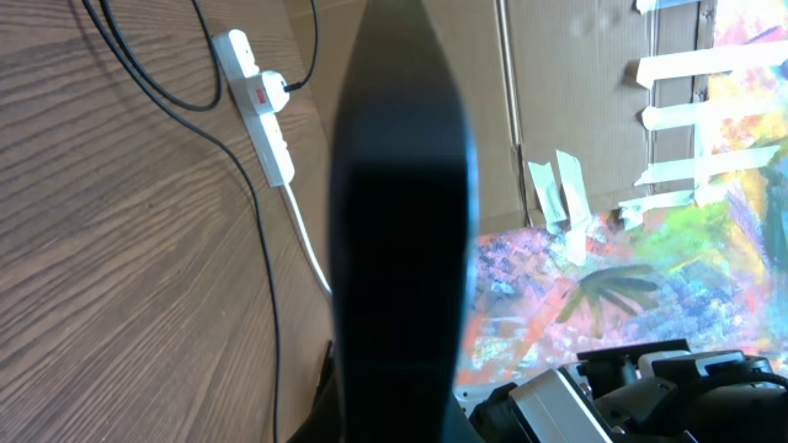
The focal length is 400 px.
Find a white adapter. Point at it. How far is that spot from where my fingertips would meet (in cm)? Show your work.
Where the fingertips would meet: pixel (390, 363), depth: about 9.5 cm
White adapter: pixel (261, 96), depth: about 50.3 cm
Forward = object depth - fingertip depth = 50.3 - 9.5 = 40.8 cm
Right of the fingertips: about -16.7 cm
Down from the fingertips: about -19.2 cm
Total distance = sqrt(forward^2 + right^2 + down^2) = sqrt(40.8^2 + (-16.7)^2 + (-19.2)^2) = 48.1 cm
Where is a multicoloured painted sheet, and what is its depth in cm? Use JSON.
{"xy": [682, 277], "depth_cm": 111.1}
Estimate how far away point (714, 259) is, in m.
1.084
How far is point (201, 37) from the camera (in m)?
0.464
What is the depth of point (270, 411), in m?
0.447
